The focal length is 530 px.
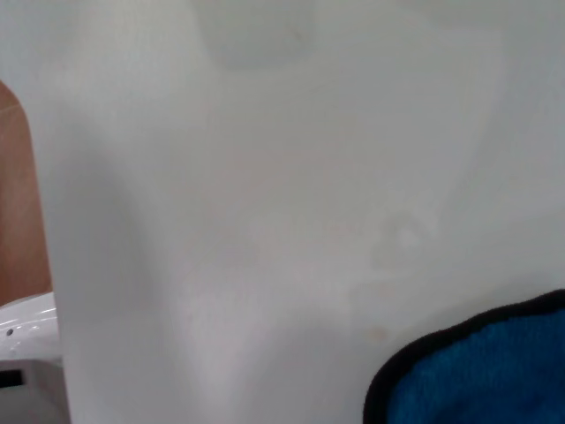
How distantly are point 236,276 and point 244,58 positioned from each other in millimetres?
106

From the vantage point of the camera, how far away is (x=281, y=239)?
239mm

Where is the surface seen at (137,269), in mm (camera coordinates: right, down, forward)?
(-69, 26, 244)

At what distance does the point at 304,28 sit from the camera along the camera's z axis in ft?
0.853

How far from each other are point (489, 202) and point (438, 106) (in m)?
0.049

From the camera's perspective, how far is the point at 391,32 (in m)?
0.252

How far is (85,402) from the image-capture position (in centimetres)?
23.2

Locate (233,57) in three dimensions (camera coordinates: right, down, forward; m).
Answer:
(-0.027, -0.076, 0.261)

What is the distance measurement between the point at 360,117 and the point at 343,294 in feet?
0.267

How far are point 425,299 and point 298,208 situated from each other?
2.64 inches

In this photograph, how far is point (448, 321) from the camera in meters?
0.219

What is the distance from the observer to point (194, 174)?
0.251m

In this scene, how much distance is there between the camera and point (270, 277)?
0.766 feet

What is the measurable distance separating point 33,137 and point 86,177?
0.034 metres

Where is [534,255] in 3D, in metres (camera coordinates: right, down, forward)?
(0.101, 0.017, 0.221)

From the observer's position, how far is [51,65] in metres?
0.272

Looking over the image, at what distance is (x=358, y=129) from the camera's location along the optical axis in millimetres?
245

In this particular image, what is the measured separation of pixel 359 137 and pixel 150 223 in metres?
0.104
